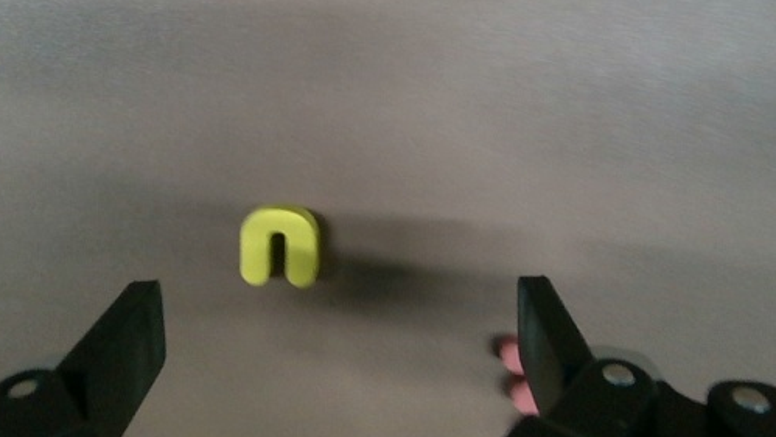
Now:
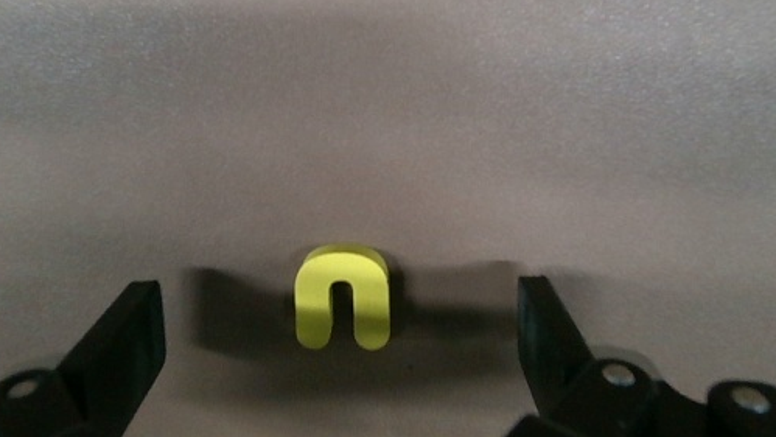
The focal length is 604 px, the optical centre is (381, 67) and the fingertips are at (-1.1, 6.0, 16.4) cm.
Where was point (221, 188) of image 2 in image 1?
[187, 155]
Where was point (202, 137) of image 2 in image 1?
[173, 115]
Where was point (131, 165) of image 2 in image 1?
[115, 135]
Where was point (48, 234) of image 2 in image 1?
[46, 186]
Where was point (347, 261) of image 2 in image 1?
[283, 217]
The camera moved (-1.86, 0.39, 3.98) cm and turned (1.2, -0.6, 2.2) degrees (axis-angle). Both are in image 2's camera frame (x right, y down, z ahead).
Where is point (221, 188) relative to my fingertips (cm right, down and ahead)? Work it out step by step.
Same point in image 1: (187, 155)
Lens distortion: small
With the camera's turn undone = (187, 155) rotated by (-1.2, 0.6, -2.2) degrees = (197, 175)
Disparity in x = 197 − 221 = -24 px
Pixels from centre = 197 − 381 = -184 px
Depth = (focal length × move right − pixels from centre × move ahead) / disparity = (604 × (-1.86) − (-184) × 3.98) / (-24) = (-1123.44 − (-732.32)) / (-24) = -391.12 / (-24) = 16.3 cm
Right of the camera = (x − centre x) × depth / focal length = (221 − 381) × 16.3 / 604 = -4.3 cm
Down from the camera = (y − centre y) × depth / focal length = (188 − 67) × 16.3 / 604 = 3.3 cm
Offset = (right, down, depth) − fingertips = (-4.3, 3.3, 16.3) − (-1.1, 6.0, 16.4) = (-3.2, -2.7, -0.1) cm
Between the fingers? no
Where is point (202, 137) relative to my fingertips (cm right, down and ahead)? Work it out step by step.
Same point in image 1: (173, 115)
Lens distortion: small, but the point shifts too little to triangulate reliably
Depth ≈ 15.8 cm
Right of the camera = (x − centre x) × depth / focal length = (202 − 381) × 15.8 / 604 = -4.7 cm
Down from the camera = (y − centre y) × depth / focal length = (137 − 67) × 15.8 / 604 = 1.8 cm
Offset = (right, down, depth) − fingertips = (-4.7, 1.8, 15.8) − (-1.1, 6.0, 16.4) = (-3.6, -4.2, -0.6) cm
Between the fingers? no
